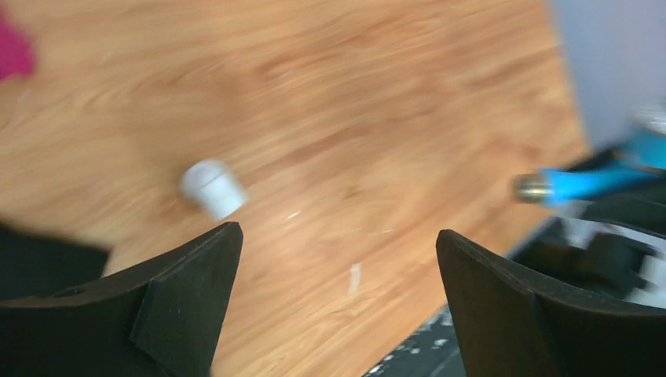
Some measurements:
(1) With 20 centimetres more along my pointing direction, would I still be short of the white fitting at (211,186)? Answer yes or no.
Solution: no
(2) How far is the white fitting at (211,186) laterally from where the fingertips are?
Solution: From here, 10.5 centimetres to the left.
